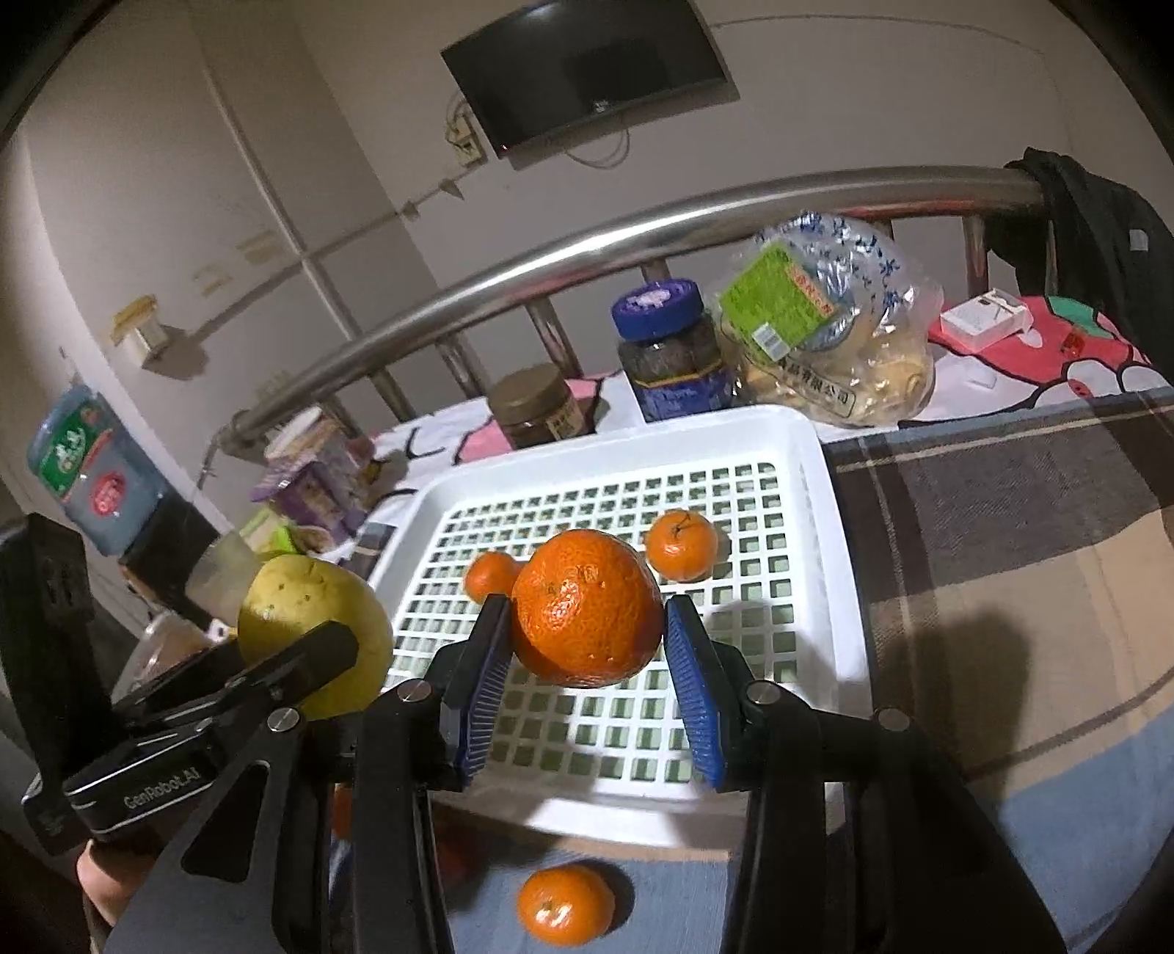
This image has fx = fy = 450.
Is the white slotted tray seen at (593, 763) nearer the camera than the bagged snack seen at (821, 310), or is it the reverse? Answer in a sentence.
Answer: Of the white slotted tray seen at (593, 763) and the bagged snack seen at (821, 310), nearest the camera position is the white slotted tray.
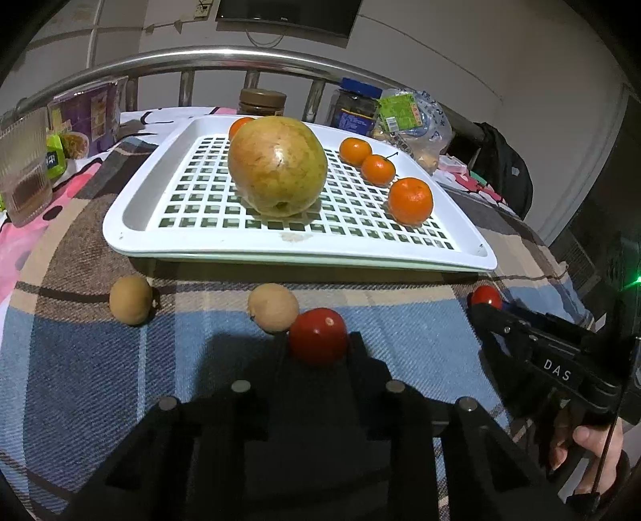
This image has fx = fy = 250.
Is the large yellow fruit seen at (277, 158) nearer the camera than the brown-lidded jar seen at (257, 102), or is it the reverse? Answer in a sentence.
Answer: Of the large yellow fruit seen at (277, 158) and the brown-lidded jar seen at (257, 102), nearest the camera position is the large yellow fruit.
